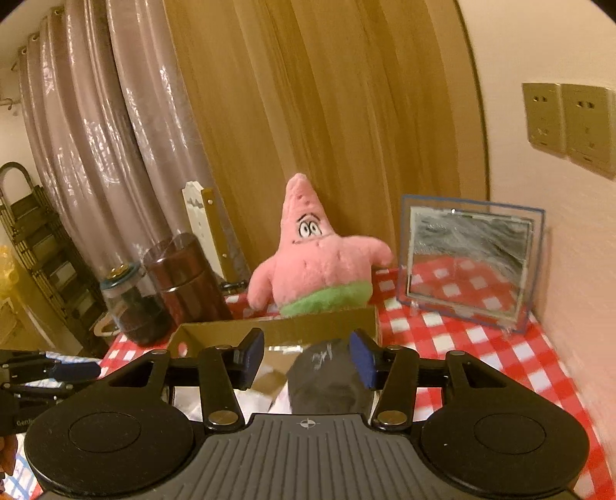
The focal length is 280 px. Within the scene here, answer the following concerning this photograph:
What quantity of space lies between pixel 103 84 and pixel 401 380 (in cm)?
178.8

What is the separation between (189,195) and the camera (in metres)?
1.116

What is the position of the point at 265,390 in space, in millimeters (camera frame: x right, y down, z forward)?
(-60, 178, 381)

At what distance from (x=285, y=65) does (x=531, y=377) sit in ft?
1.895

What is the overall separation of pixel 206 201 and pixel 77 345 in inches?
63.68

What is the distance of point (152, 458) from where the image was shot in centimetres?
3.8

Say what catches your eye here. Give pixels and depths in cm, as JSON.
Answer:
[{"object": "Patrick plush", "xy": [315, 262], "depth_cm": 40.9}, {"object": "cardboard box", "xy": [277, 331], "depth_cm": 43.2}]

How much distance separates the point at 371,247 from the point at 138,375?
0.418 meters

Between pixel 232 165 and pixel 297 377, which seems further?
pixel 232 165

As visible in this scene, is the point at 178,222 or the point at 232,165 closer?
the point at 232,165

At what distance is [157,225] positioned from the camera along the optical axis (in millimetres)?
1462

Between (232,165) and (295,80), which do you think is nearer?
(295,80)

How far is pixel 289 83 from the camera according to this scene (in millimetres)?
397

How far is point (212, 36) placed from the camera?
353mm

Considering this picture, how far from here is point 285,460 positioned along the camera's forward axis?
44 mm

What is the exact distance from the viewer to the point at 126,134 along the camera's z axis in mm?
1217

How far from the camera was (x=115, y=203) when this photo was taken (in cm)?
143.9

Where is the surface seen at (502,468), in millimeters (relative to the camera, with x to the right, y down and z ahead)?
(36, 38, 34)
